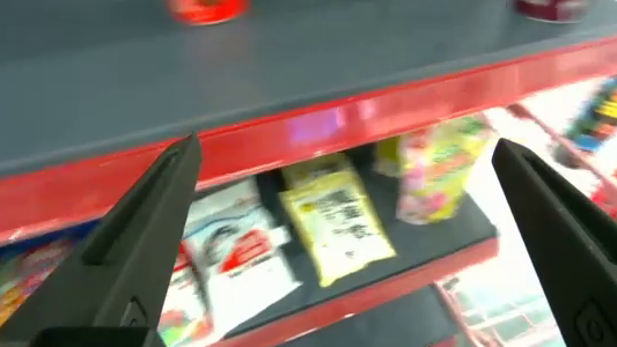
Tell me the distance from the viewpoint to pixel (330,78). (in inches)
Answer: Looks like 11.6 in.
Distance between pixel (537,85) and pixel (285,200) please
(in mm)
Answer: 458 mm
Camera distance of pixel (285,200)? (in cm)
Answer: The camera is 69.7 cm from pixel (285,200).
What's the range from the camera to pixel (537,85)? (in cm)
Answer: 33.7 cm, roughly.
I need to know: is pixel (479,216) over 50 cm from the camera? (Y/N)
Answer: Y
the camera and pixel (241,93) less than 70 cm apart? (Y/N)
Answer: Y
